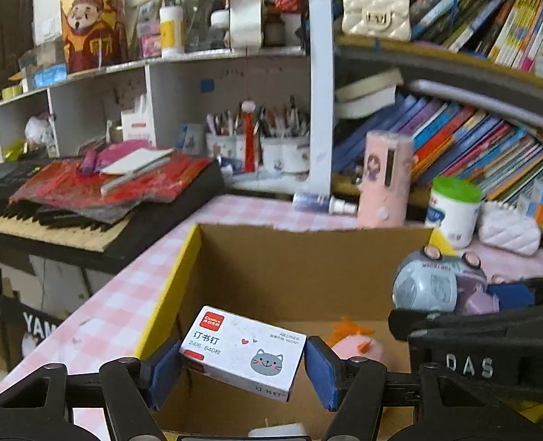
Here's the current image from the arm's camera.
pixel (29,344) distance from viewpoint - 38.4 inches
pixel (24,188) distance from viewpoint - 26.6 inches
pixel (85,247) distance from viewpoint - 19.4 inches
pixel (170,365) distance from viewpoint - 4.6 inches
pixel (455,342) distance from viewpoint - 4.3 inches
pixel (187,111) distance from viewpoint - 35.3 inches
